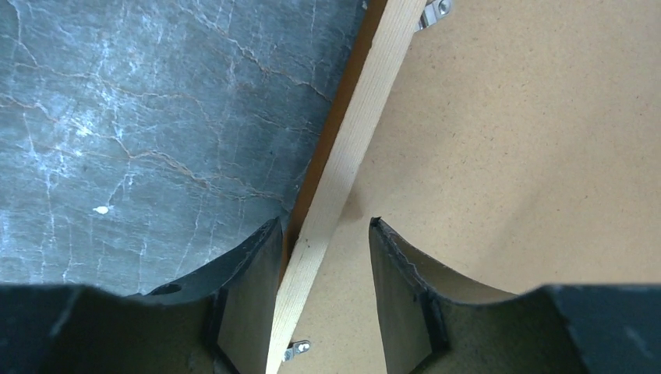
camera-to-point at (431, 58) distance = 14cm.
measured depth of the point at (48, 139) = 12cm.
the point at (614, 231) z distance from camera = 22cm.
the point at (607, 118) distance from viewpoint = 18cm.
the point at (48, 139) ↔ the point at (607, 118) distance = 26cm.
